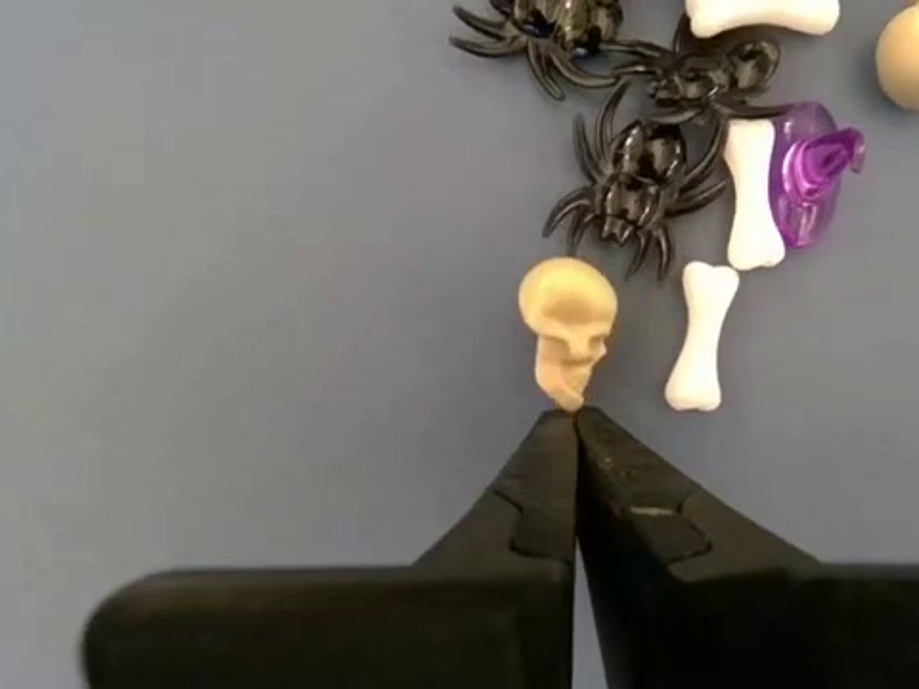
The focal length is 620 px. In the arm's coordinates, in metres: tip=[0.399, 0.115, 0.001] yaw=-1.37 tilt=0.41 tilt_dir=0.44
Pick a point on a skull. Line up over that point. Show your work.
Skull: at (569, 297)
Going straight down, the gripper lands at: (570, 453)
Gap right in the picture ≈ 0.000 m
Gap up in the picture ≈ 0.025 m
Picture right, in the arm's axes = (cos(yaw), sin(yaw)) = (cos(-1.37), sin(-1.37)) = (0.199, -0.980)
Picture up, in the arm's axes = (-sin(yaw), cos(yaw)) = (0.980, 0.199)
Move = gap right * picture right + gap up * picture up = 0.000 * (0.199, -0.980) + 0.025 * (0.980, 0.199) = (0.025, 0.005) m
Target = tip + move = (0.399, 0.115) + (0.025, 0.005) = (0.424, 0.120) m
Distance to move = sqrt(0.025^2 + 0.005^2) = 0.025 m
Already lined up (within 0.02 m)? 0.025 >= 0.02, so no
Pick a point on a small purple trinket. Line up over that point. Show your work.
Small purple trinket: at (820, 150)
Going straight down, the gripper lands at: (570, 453)
Gap right in the picture ≈ 0.040 m
Gap up in the picture ≈ 0.051 m
Picture right, in the arm's axes = (cos(yaw), sin(yaw)) = (cos(-1.37), sin(-1.37)) = (0.199, -0.980)
Picture up, in the arm's axes = (-sin(yaw), cos(yaw)) = (0.980, 0.199)
Move = gap right * picture right + gap up * picture up = 0.040 * (0.199, -0.980) + 0.051 * (0.980, 0.199) = (0.058, -0.029) m
Target = tip + move = (0.399, 0.115) + (0.058, -0.029) = (0.457, 0.086) m
Distance to move = sqrt(0.058^2 + (-0.029)^2) = 0.065 m
Already lined up (within 0.02 m)? 0.065 >= 0.02, so no
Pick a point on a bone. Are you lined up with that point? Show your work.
Bone: at (709, 280)
Going straight down, the gripper lands at: (570, 453)
Gap right in the picture ≈ 0.023 m
Gap up in the picture ≈ 0.030 m
Picture right, in the arm's axes = (cos(yaw), sin(yaw)) = (cos(-1.37), sin(-1.37)) = (0.199, -0.980)
Picture up, in the arm's axes = (-sin(yaw), cos(yaw)) = (0.980, 0.199)
Move = gap right * picture right + gap up * picture up = 0.023 * (0.199, -0.980) + 0.030 * (0.980, 0.199) = (0.034, -0.017) m
Target = tip + move = (0.399, 0.115) + (0.034, -0.017) = (0.433, 0.098) m
Distance to move = sqrt(0.034^2 + (-0.017)^2) = 0.038 m
Lined up (within 0.02 m)? 0.038 >= 0.02, so no
